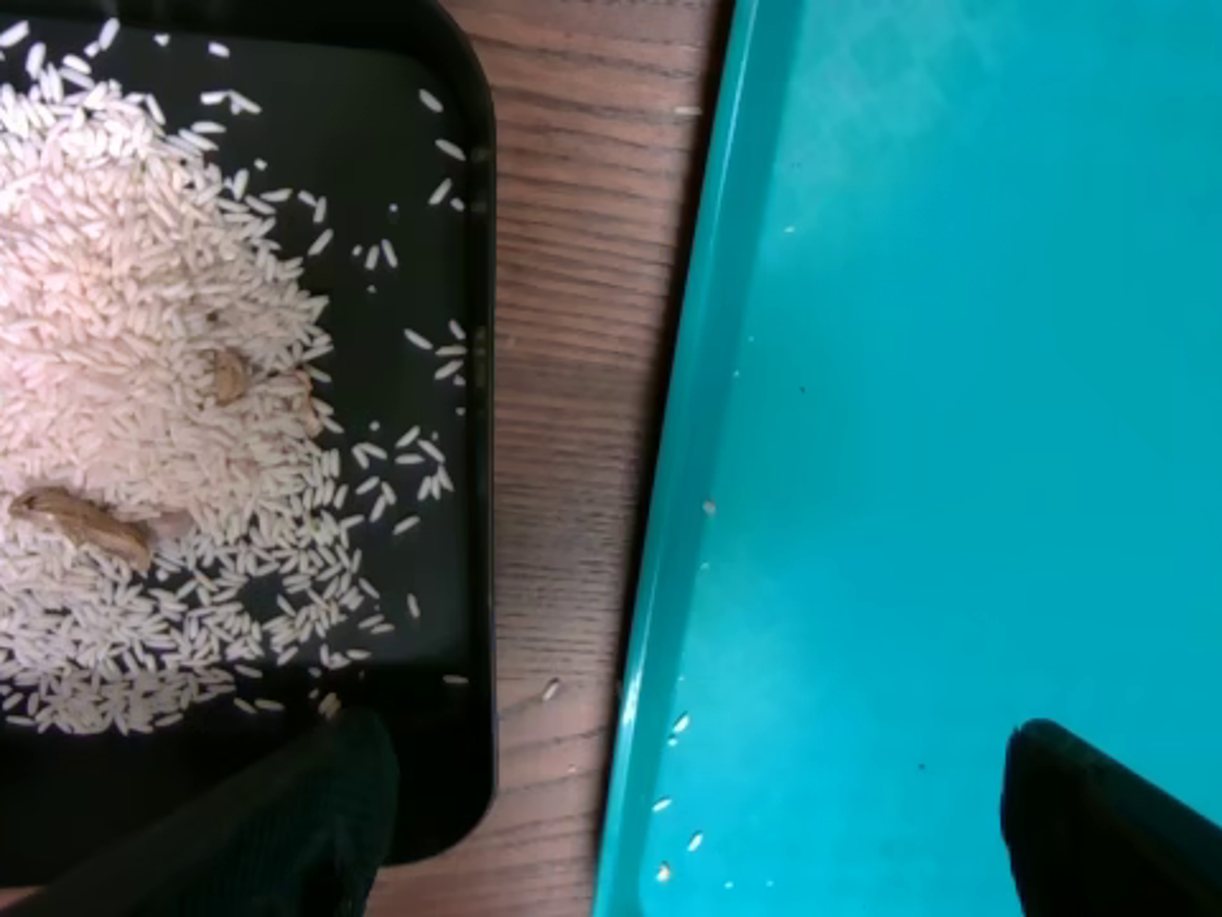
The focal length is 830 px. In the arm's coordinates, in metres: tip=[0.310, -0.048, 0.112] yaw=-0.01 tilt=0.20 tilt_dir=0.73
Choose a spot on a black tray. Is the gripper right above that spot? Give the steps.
Black tray: pixel (19, 801)
Going straight down, the gripper lands at: (629, 443)
Offset right in the image: about -0.149 m
Offset up in the image: about -0.079 m
Image right, in the arm's axes = (cos(yaw), sin(yaw)) = (cos(-0.01), sin(-0.01)) = (1.000, -0.010)
Image up, in the arm's axes = (-sin(yaw), cos(yaw)) = (0.010, 1.000)
Move = offset right * image right + offset up * image up = -0.149 * (1.000, -0.010) + (-0.079) * (0.010, 1.000) = (-0.150, -0.078) m
Target = tip + move = (0.310, -0.048) + (-0.150, -0.078) = (0.160, -0.126) m
Distance to move = sqrt((-0.150)^2 + (-0.078)^2) = 0.169 m
Lined up (within 0.02 m)? 0.169 >= 0.02, so no
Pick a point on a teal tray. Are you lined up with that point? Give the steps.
Teal tray: pixel (1088, 472)
Going straight down, the gripper lands at: (629, 443)
Offset right in the image: about 0.125 m
Offset up in the image: about -0.012 m
Image right, in the arm's axes = (cos(yaw), sin(yaw)) = (cos(-0.01), sin(-0.01)) = (1.000, -0.010)
Image up, in the arm's axes = (-sin(yaw), cos(yaw)) = (0.010, 1.000)
Move = offset right * image right + offset up * image up = 0.125 * (1.000, -0.010) + (-0.012) * (0.010, 1.000) = (0.125, -0.013) m
Target = tip + move = (0.310, -0.048) + (0.125, -0.013) = (0.435, -0.061) m
Distance to move = sqrt(0.125^2 + (-0.013)^2) = 0.126 m
Lined up (within 0.02 m)? 0.126 >= 0.02, so no
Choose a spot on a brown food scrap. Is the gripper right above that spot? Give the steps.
Brown food scrap: pixel (47, 505)
Going straight down, the gripper lands at: (629, 443)
Offset right in the image: about -0.132 m
Offset up in the image: about -0.007 m
Image right, in the arm's axes = (cos(yaw), sin(yaw)) = (cos(-0.01), sin(-0.01)) = (1.000, -0.010)
Image up, in the arm's axes = (-sin(yaw), cos(yaw)) = (0.010, 1.000)
Move = offset right * image right + offset up * image up = -0.132 * (1.000, -0.010) + (-0.007) * (0.010, 1.000) = (-0.132, -0.006) m
Target = tip + move = (0.310, -0.048) + (-0.132, -0.006) = (0.178, -0.054) m
Distance to move = sqrt((-0.132)^2 + (-0.006)^2) = 0.132 m
Lined up (within 0.02 m)? 0.132 >= 0.02, so no
